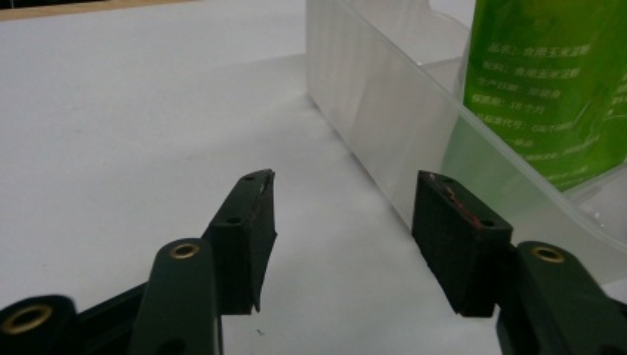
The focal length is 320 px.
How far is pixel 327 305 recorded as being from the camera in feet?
0.540

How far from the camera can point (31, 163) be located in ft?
0.657

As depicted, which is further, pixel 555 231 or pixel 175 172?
pixel 175 172

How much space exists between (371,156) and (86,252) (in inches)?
6.66

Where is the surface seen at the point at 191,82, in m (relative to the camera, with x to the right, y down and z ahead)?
(-0.101, -0.079, 0.265)

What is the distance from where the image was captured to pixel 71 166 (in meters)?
0.202

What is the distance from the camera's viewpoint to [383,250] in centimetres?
18.7

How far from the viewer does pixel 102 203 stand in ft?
0.617

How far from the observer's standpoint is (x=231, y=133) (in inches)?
9.17

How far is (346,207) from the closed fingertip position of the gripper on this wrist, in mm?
91

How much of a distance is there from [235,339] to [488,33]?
186 millimetres

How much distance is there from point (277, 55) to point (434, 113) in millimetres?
203

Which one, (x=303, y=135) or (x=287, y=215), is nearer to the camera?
(x=287, y=215)

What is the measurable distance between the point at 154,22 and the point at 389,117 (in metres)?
0.275

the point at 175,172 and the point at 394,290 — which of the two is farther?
the point at 175,172

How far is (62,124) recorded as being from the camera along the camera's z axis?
8.76 inches

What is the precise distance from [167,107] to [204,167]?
0.226ft

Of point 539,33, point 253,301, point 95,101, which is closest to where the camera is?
point 253,301

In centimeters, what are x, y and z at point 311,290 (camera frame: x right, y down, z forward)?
(-0.1, 5.9, 16.8)

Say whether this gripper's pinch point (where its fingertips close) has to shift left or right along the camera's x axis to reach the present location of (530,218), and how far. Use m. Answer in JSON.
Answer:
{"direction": "right", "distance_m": 0.052}

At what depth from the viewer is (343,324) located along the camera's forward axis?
160 millimetres

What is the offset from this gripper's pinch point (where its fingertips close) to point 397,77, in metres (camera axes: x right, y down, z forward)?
(0.031, -0.056, 0.042)

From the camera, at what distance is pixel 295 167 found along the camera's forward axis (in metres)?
0.219

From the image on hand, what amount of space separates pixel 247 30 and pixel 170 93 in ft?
0.396

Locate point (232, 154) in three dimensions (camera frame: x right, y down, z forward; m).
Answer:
(-0.055, -0.016, 0.221)

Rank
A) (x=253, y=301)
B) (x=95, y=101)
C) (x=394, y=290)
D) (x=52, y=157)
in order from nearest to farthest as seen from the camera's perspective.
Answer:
(x=253, y=301)
(x=394, y=290)
(x=52, y=157)
(x=95, y=101)

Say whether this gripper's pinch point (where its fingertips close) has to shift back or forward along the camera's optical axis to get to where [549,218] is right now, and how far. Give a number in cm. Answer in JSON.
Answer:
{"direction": "back", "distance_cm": 2.9}
